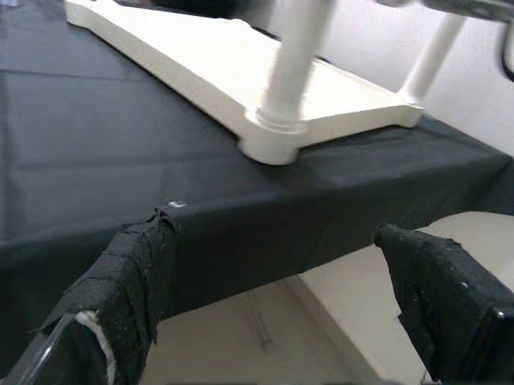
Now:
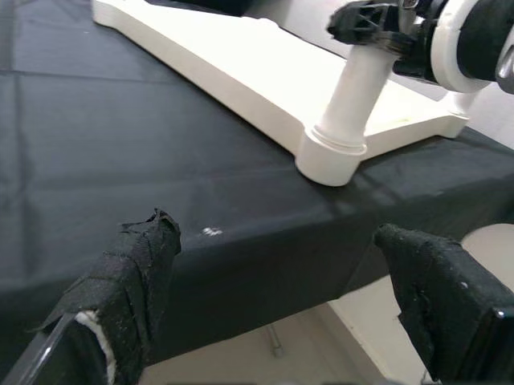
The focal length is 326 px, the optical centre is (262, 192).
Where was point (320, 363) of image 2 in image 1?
[311, 352]
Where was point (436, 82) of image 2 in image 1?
moved
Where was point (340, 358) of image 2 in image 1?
[330, 347]
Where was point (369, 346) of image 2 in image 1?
[358, 334]
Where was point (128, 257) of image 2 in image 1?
on the gripper
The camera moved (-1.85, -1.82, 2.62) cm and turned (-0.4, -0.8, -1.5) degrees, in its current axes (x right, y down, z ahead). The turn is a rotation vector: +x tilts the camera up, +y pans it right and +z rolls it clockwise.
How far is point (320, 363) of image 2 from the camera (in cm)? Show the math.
Match in image 1: (311, 352)
Lens distortion: small
With the camera's turn undone = (311, 352) rotated by (0.4, 0.8, 1.5) degrees = (311, 351)
Parallax in y = 351 − 363 = -12 px
Pixels from centre = 351 − 192 = 159 px
Depth = (focal length × move down − pixels from centre × move ahead) / parallax = (326 × (-1.82) − 159 × 2.62) / (-12) = (-593.32 − 416.58) / (-12) = -1009.9 / (-12) = 84.2 cm
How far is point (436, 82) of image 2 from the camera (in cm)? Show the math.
Match in image 1: it moved, so can't triangulate
Depth ≈ 21.9 cm
